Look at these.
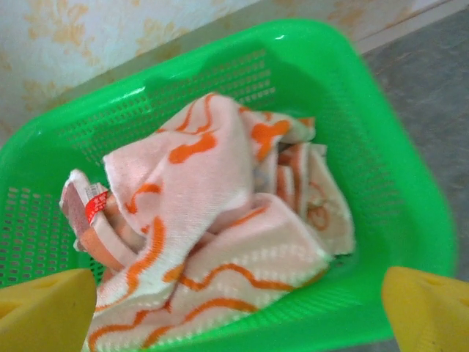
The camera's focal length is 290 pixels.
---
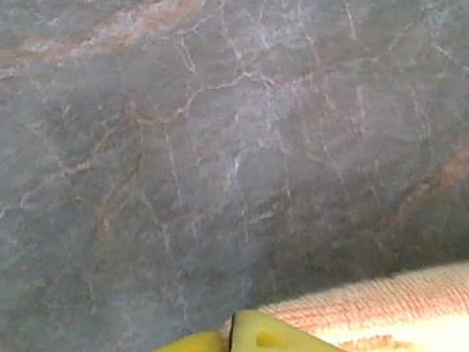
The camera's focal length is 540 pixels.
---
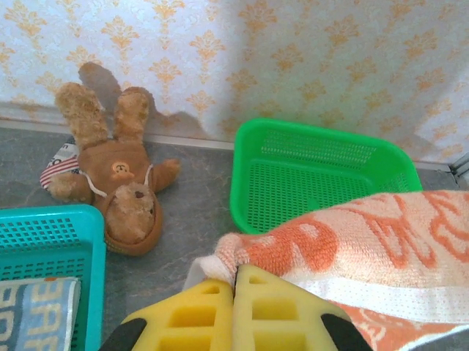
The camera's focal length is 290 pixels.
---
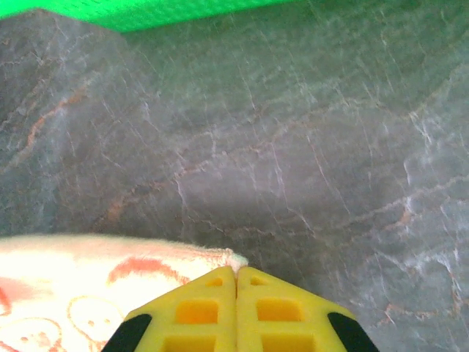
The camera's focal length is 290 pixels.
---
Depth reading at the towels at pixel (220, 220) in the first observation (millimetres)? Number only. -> 218
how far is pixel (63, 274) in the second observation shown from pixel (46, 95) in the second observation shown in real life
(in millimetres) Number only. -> 54
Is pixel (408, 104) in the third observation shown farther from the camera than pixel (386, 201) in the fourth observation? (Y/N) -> Y
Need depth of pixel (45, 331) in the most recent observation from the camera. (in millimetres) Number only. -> 195
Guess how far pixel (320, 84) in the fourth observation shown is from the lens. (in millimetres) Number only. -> 163
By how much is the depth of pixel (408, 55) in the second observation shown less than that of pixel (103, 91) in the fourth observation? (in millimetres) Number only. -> 37
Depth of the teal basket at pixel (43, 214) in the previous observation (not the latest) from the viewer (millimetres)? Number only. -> 405
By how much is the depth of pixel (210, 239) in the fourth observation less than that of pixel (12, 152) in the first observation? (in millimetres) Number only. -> 109
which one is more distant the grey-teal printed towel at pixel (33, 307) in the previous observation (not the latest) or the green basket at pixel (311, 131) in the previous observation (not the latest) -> green basket
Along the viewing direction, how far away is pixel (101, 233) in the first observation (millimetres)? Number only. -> 242
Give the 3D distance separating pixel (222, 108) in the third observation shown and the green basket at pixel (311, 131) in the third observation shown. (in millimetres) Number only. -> 192
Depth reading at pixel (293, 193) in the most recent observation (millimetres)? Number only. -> 168
